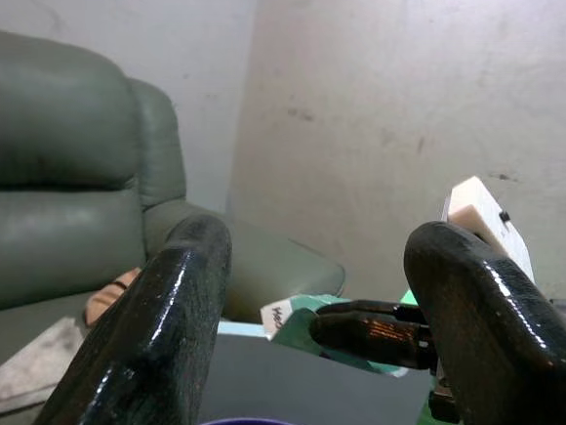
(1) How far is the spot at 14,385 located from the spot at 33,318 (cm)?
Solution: 21 cm.
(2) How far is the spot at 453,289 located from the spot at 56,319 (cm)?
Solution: 91 cm.
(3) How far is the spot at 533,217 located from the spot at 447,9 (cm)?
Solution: 56 cm.
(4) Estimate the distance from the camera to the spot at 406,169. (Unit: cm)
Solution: 109 cm.
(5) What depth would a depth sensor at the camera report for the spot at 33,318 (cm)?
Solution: 81 cm.
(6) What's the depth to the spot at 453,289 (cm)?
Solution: 8 cm.
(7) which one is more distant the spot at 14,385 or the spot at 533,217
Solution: The spot at 533,217.
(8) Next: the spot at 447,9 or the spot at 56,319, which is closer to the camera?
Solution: The spot at 56,319.
